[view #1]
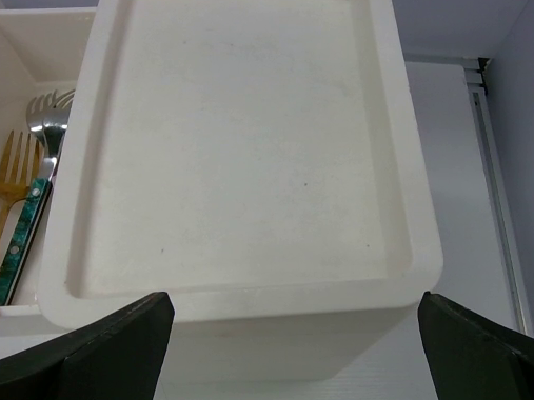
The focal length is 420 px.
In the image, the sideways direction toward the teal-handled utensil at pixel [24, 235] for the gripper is left.
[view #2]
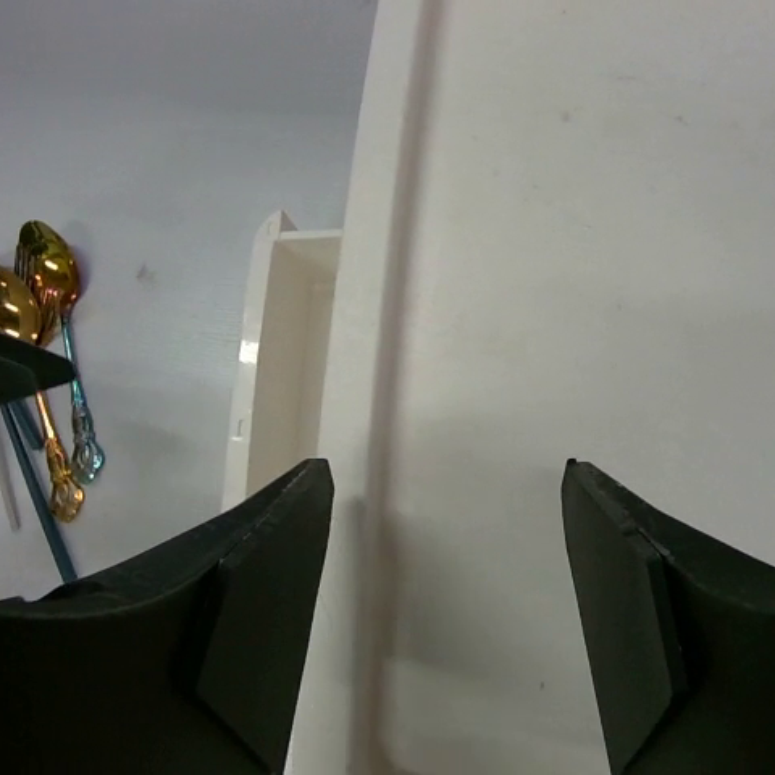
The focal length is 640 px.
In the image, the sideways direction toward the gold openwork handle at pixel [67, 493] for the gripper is left.
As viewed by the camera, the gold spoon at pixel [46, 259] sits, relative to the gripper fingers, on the left.
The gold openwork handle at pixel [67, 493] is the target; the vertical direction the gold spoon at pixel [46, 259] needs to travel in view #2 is down.
